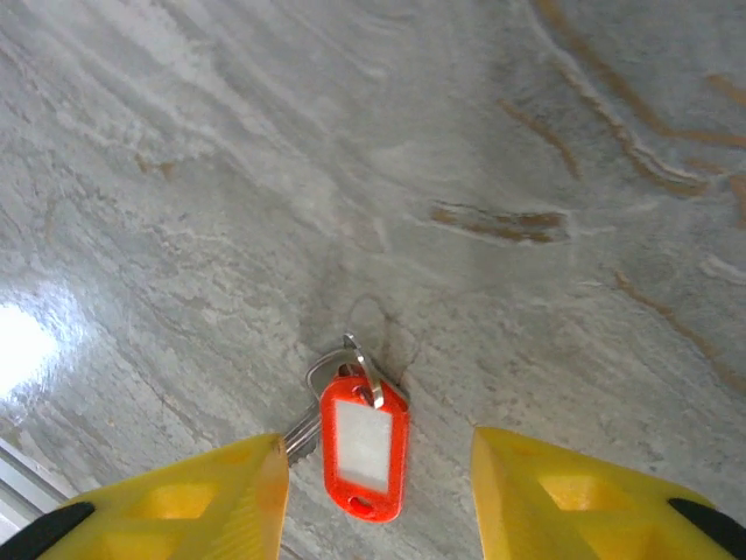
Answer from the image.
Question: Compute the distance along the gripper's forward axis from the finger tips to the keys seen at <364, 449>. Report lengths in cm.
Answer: roughly 1.6 cm

